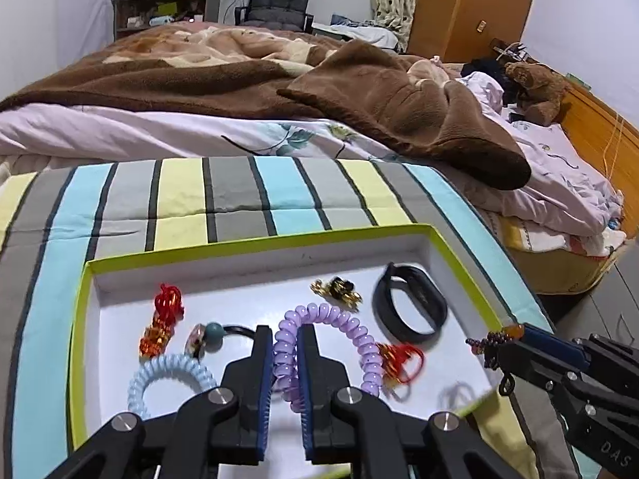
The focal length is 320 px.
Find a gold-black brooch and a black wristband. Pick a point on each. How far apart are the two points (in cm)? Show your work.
Gold-black brooch: at (337, 292), depth ≈ 22.3 cm
Black wristband: at (411, 305), depth ≈ 23.6 cm
Difference in the image plane ≈ 6.6 cm
Depth difference = 23.6 - 22.3 = 1.3 cm
Straight-line distance = sqrt(difference in the image plane^2 + depth difference^2) = sqrt(6.6^2 + 1.3^2) = 6.7 cm
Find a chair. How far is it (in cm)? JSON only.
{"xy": [278, 1], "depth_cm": 178.7}
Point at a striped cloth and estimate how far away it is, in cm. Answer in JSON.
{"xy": [186, 193], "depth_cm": 28.0}
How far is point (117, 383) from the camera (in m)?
0.162
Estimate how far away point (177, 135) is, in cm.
44.7
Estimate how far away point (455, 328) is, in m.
0.227
